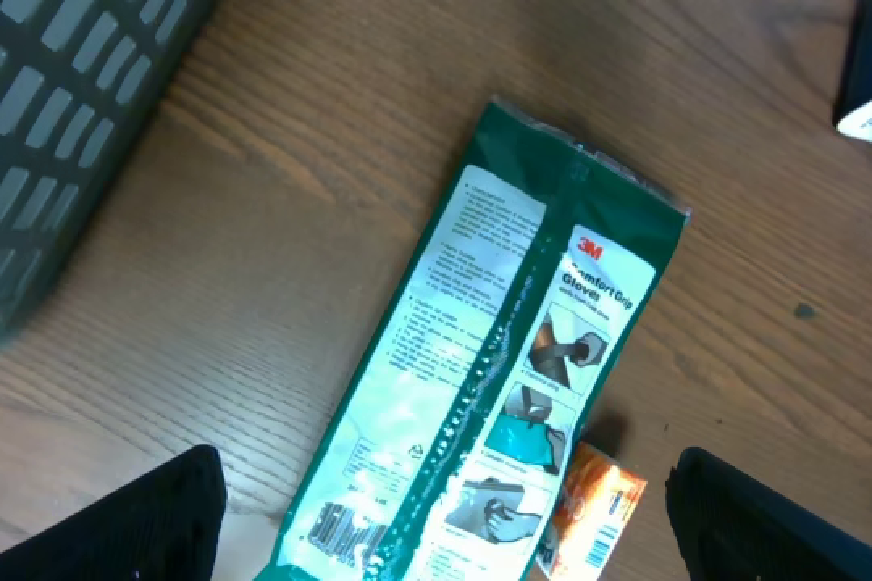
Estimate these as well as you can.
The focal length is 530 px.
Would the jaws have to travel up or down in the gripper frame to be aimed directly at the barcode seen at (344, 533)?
In the gripper's frame, the vertical direction toward the barcode seen at (344, 533) is down.
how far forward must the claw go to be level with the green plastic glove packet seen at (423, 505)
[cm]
Looks like 13.1 cm.
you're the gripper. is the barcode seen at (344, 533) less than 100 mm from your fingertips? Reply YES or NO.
NO
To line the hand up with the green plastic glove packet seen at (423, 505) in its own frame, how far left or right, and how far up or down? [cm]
The gripper should go 1.0 cm left and 15.5 cm down.
